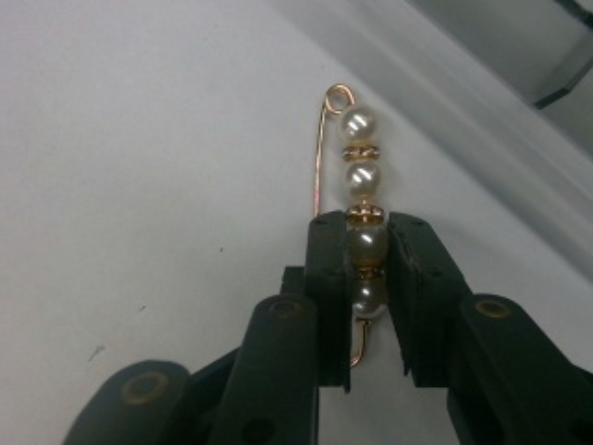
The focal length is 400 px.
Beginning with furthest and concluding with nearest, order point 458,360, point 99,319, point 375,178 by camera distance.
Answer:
point 99,319, point 375,178, point 458,360

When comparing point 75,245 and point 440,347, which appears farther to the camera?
point 75,245

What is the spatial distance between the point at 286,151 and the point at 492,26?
64 mm

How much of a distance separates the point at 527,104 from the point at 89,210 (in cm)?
12.5

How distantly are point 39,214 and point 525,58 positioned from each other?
142mm

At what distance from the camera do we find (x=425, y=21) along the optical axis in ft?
0.347

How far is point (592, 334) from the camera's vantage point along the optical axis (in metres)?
0.101

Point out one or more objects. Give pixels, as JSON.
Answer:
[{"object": "clear compartment box", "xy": [590, 121]}]

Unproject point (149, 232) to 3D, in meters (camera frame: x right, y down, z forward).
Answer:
(-0.041, 0.003, 0.118)

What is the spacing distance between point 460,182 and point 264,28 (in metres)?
0.069

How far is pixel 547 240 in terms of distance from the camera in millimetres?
103

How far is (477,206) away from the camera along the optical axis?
10.5 cm

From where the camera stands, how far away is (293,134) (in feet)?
0.366

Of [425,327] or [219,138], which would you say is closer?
[425,327]

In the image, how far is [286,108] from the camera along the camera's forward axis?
0.367ft

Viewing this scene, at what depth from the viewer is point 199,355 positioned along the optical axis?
0.382ft

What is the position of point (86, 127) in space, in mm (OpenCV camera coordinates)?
(-60, -27, 120)

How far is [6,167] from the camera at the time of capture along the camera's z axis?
12.3cm
